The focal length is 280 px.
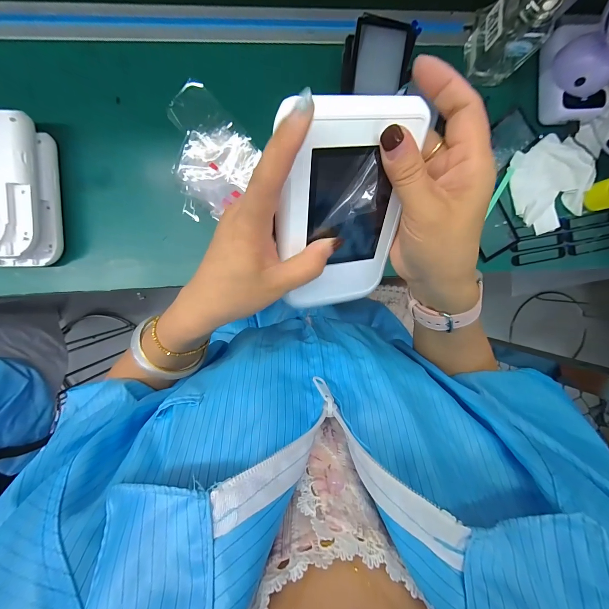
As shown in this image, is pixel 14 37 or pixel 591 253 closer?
pixel 14 37

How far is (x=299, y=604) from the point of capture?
119mm

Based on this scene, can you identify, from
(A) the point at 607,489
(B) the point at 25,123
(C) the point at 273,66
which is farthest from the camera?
(C) the point at 273,66

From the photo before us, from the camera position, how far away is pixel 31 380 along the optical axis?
1.899ft

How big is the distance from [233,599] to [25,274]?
424 millimetres

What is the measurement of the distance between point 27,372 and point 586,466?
84.9 centimetres

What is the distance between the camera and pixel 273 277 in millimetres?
192

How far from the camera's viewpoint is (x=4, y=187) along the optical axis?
29.8cm

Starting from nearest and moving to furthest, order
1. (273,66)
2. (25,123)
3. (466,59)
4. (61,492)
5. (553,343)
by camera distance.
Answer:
1. (61,492)
2. (25,123)
3. (466,59)
4. (273,66)
5. (553,343)

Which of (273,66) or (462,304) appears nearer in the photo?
(462,304)

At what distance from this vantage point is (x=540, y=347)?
121.7 centimetres

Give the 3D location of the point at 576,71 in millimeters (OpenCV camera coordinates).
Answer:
(323, -277, 334)

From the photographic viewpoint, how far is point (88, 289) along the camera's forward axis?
14.19 inches

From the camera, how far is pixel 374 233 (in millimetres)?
212

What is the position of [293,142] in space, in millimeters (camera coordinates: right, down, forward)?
(-5, -77, 134)

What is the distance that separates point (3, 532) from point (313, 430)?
0.525 feet

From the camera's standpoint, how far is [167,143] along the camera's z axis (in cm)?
37.6

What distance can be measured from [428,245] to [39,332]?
0.845 meters

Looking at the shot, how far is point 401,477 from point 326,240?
15.5cm

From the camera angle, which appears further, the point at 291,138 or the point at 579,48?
the point at 579,48

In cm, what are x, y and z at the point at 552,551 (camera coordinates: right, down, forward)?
(11.5, 11.5, 13.1)

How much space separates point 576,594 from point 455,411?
0.330 ft

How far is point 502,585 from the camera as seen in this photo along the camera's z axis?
11.5 cm
